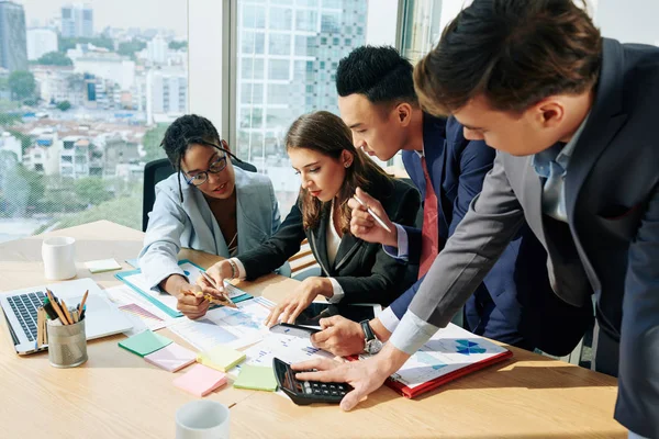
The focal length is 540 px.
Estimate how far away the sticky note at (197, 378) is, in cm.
111.8
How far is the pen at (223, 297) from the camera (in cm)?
156.6
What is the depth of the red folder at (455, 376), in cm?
112.7
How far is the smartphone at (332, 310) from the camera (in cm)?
148.6
